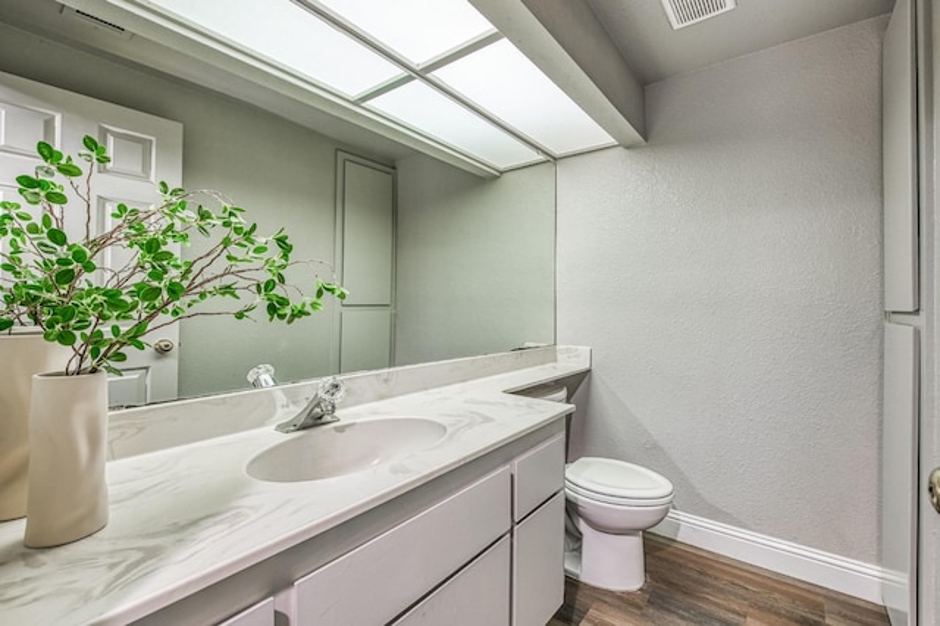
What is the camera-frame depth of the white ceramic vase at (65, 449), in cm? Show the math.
Opposite edges: (62, 371), (62, 545)
Actual size across the view: about 25.0 cm
Size in pixels = 545 - 371 = 174 px
Focal length: about 410 px
Depth = focal length * actual size / size in pixels = 410 * 25.0 / 174 = 58.9 cm
